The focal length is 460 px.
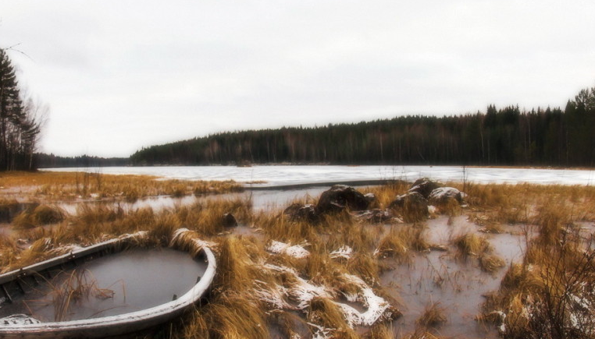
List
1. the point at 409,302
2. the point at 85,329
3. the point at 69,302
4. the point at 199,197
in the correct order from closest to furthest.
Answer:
the point at 85,329
the point at 69,302
the point at 409,302
the point at 199,197

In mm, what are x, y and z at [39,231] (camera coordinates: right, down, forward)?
(-5695, 1379, 9239)

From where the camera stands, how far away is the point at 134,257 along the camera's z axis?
7448mm

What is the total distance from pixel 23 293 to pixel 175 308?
211 centimetres

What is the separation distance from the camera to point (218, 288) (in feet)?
18.5

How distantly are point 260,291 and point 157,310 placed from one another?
7.17 feet

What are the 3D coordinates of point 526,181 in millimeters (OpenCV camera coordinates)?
(10651, 816, 24836)

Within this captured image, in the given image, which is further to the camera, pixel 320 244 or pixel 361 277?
pixel 320 244

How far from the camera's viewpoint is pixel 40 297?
474 centimetres

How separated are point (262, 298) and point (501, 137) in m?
74.9

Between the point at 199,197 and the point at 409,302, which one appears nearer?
the point at 409,302

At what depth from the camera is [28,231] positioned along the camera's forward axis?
31.5 feet

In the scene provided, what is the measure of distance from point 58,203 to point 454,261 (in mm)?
12626

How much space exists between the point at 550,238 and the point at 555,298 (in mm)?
4840

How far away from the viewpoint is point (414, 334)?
181 inches

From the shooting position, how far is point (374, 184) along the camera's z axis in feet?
85.7

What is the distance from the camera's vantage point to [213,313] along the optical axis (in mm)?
4616

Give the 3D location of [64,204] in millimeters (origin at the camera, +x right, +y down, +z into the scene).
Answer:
(-7962, 1210, 14496)

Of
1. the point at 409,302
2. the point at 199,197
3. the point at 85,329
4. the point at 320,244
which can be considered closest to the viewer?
the point at 85,329

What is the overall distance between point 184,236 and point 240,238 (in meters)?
1.04

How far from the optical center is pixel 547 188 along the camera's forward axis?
64.5 feet

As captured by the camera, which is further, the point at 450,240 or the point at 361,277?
the point at 450,240

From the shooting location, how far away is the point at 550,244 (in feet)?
28.0
